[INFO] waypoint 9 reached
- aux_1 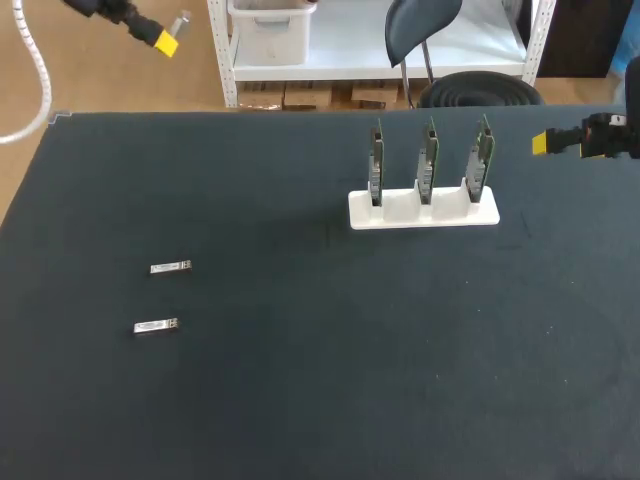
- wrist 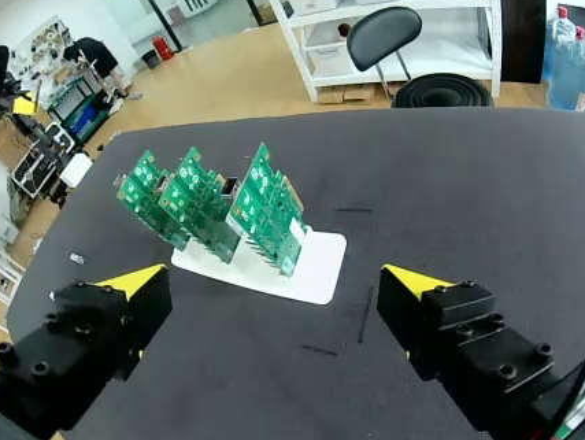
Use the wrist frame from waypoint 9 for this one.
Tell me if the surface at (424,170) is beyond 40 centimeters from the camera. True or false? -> false
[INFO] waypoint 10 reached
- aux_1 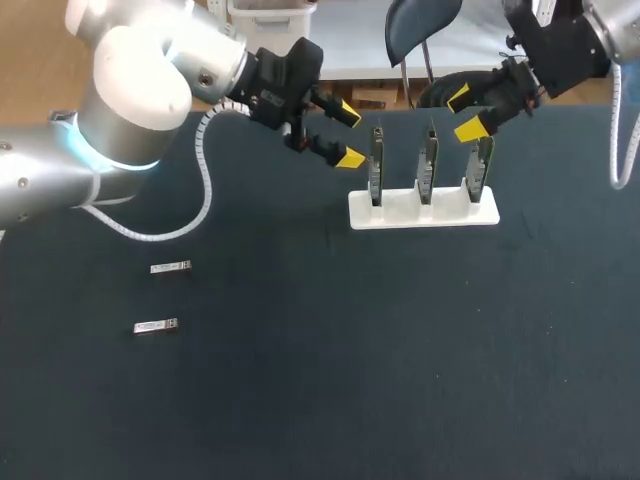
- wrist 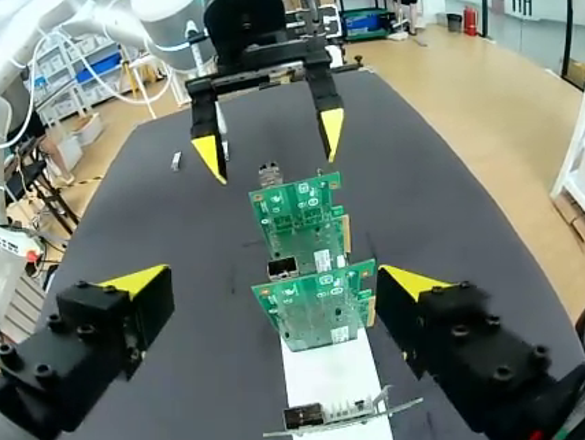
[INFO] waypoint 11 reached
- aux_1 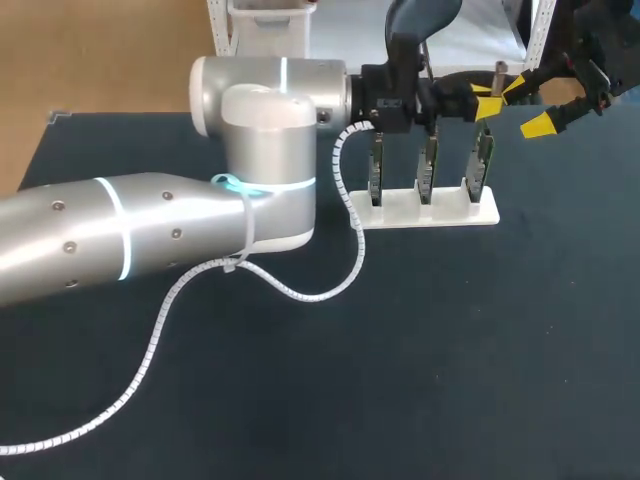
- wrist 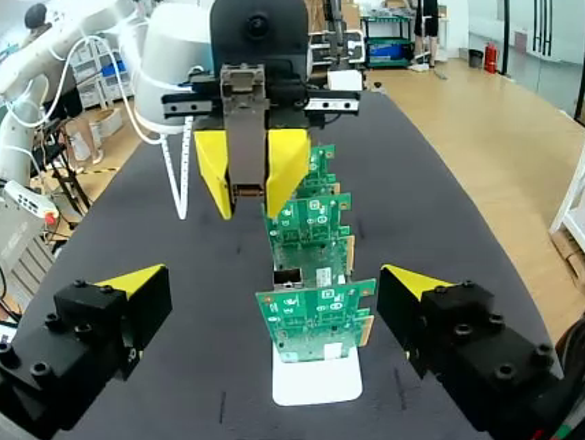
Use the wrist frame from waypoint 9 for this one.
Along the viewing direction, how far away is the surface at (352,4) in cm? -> 108.3 centimeters
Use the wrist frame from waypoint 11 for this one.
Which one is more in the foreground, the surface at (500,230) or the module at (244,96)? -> the module at (244,96)
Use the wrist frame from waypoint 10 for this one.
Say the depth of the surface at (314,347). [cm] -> 25.0 centimeters
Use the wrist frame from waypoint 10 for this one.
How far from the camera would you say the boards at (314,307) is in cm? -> 17.0 centimeters
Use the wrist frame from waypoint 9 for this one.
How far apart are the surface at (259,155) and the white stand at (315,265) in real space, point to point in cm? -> 14.1 centimeters
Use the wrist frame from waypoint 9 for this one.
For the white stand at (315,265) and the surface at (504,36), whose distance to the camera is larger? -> the surface at (504,36)
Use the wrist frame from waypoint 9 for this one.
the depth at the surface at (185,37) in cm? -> 339.1 centimeters
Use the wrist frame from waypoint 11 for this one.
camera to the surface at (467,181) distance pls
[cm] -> 153.8 centimeters
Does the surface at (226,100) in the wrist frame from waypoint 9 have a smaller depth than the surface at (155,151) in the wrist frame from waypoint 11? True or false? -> false
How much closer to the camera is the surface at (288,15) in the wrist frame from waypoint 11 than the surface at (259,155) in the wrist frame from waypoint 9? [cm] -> 5.6 centimeters
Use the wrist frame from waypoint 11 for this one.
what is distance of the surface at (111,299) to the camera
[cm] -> 6.9 centimeters
